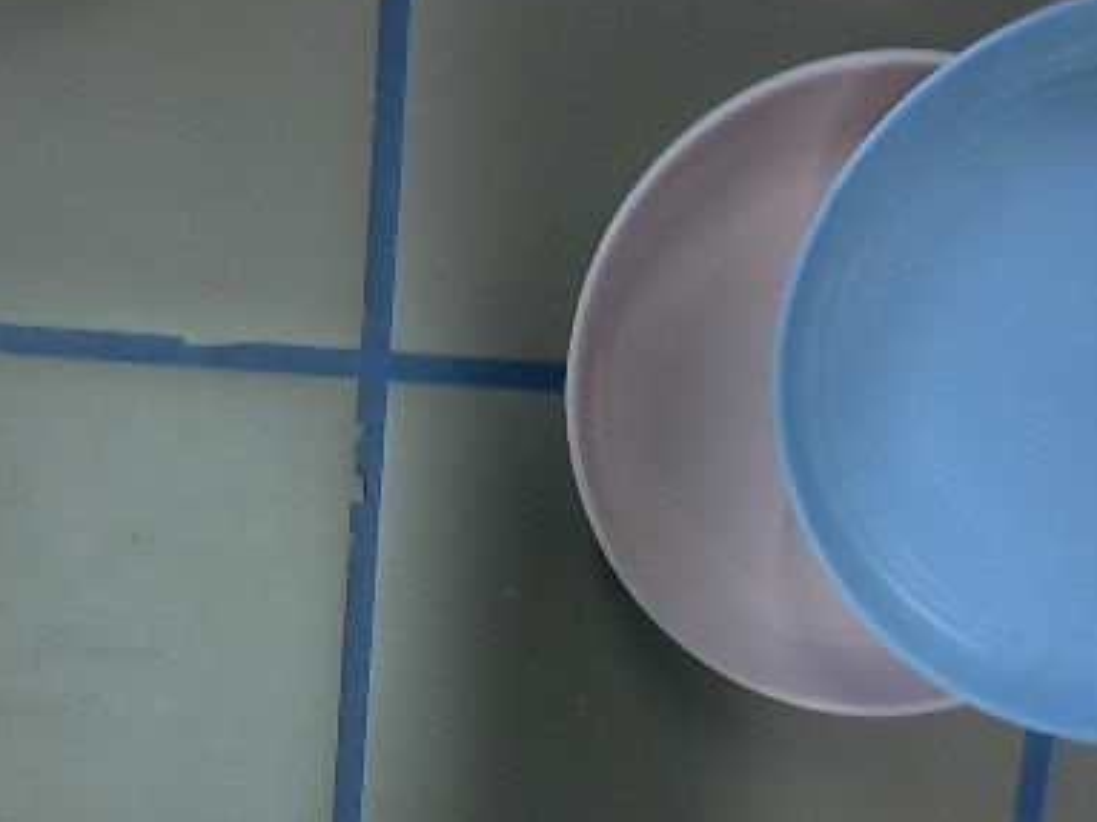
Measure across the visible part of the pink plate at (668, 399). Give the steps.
Physical size ≈ 19.0 cm
Opposite edges: (755, 86), (763, 690)
Size in the image = √((763 - 755)² + (690 - 86)²) = 604 px
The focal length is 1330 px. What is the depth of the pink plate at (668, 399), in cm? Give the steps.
Distance = focal length · physical size / size in the image = 1330 · 19.0 / 604 = 41.8 cm
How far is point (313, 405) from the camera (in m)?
0.452
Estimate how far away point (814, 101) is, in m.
0.413
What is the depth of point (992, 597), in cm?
41.6
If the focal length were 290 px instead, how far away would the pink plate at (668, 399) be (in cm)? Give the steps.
Distance = focal length · physical size / size in the image = 290 · 19.0 / 604 = 9.1 cm
